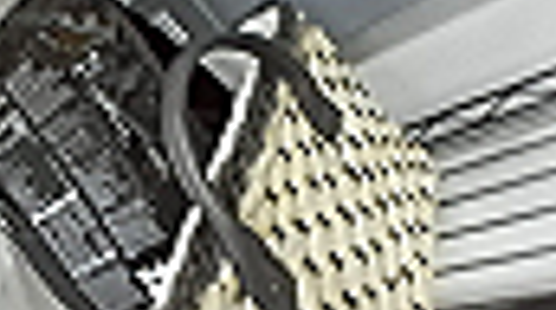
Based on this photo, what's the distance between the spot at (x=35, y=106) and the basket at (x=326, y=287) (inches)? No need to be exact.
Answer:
About 10 inches.
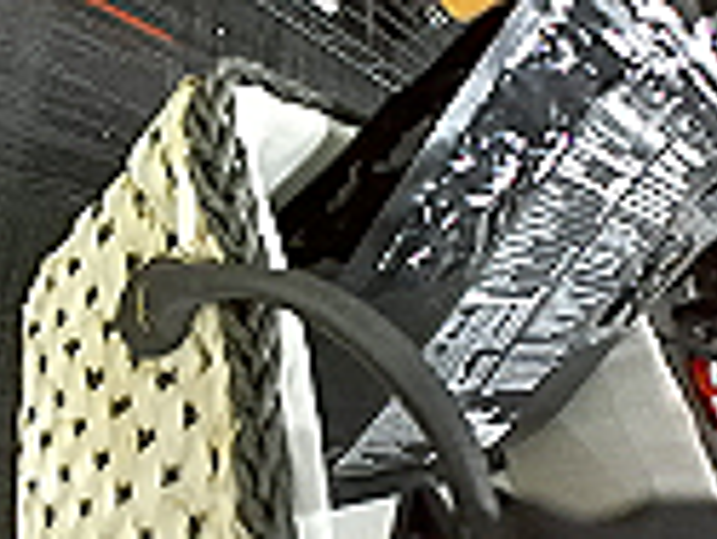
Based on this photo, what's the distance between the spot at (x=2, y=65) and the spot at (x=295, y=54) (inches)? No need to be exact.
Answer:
About 16 inches.
